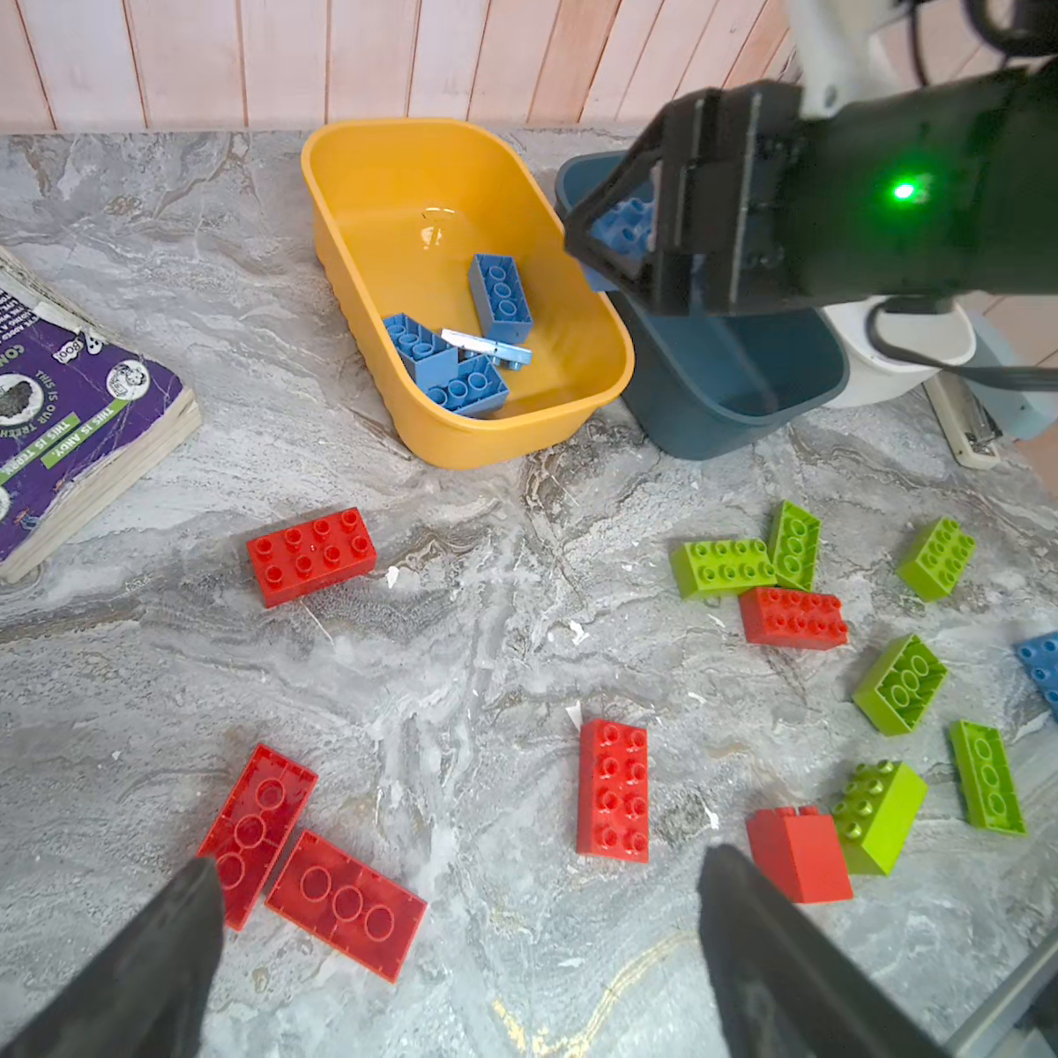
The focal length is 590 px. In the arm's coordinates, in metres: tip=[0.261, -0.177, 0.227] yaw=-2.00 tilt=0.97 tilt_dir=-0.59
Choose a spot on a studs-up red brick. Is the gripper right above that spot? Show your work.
Studs-up red brick: pixel (316, 553)
Spot straight below the gripper: (354, 886)
Gap right in the picture ~ -0.032 m
Gap up in the picture ~ 0.151 m
Picture right, in the arm's axes = (cos(yaw), sin(yaw)) = (cos(-2.00), sin(-2.00)) = (-0.416, -0.909)
Picture up, in the arm's axes = (-sin(yaw), cos(yaw)) = (0.909, -0.416)
Move = gap right * picture right + gap up * picture up = -0.032 * (-0.416, -0.909) + 0.151 * (0.909, -0.416) = (0.151, -0.034) m
New position = tip + move = (0.261, -0.177) + (0.151, -0.034) = (0.412, -0.211) m
Length of the move = sqrt(0.151**2 + (-0.034)**2) = 0.155 m
Lined up (within 0.02 m)? 0.155 >= 0.02, so no
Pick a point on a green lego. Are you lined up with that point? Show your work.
Green lego: pixel (881, 802)
Spot straight below the gripper: (354, 886)
Gap right in the picture ~ 0.293 m
Gap up in the picture ~ 0.036 m
Picture right, in the arm's axes = (cos(yaw), sin(yaw)) = (cos(-2.00), sin(-2.00)) = (-0.416, -0.909)
Picture up, in the arm's axes = (-sin(yaw), cos(yaw)) = (0.909, -0.416)
Move = gap right * picture right + gap up * picture up = 0.293 * (-0.416, -0.909) + 0.036 * (0.909, -0.416) = (-0.089, -0.281) m
New position = tip + move = (0.261, -0.177) + (-0.089, -0.281) = (0.172, -0.458) m
Length of the move = sqrt((-0.089)**2 + (-0.281)**2) = 0.295 m
Lined up (within 0.02 m)? 0.295 >= 0.02, so no
